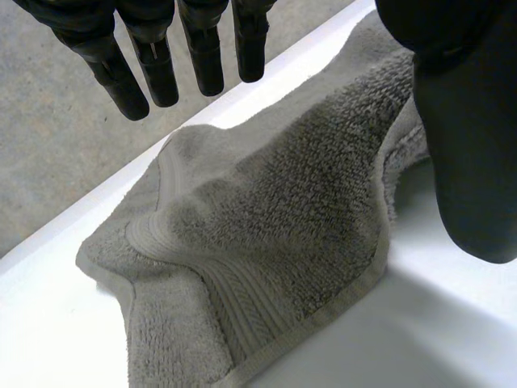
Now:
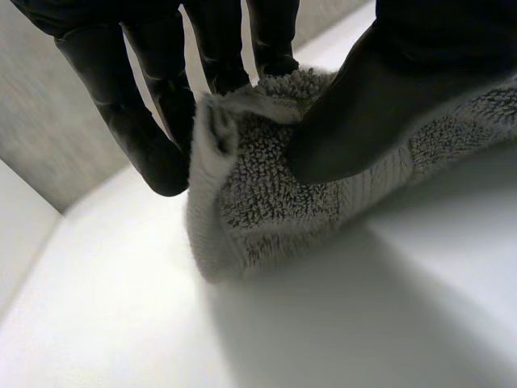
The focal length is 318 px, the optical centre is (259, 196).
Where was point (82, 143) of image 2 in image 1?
[11, 194]
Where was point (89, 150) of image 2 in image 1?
[19, 200]
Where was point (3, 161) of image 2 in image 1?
out of view
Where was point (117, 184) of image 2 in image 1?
[48, 232]
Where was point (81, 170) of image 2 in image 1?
[12, 220]
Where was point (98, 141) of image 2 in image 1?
[28, 190]
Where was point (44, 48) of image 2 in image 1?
out of view
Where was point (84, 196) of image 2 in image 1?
[15, 245]
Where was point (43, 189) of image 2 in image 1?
out of view
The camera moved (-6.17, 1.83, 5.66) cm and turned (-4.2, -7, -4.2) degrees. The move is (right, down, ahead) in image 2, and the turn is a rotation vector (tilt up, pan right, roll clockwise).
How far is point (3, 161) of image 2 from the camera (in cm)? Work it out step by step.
In image 1: out of view, so can't triangulate
Estimated depth ≈ 57.5 cm
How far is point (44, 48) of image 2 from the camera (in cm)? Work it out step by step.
In image 1: out of view, so can't triangulate
Estimated depth ≈ 53.6 cm
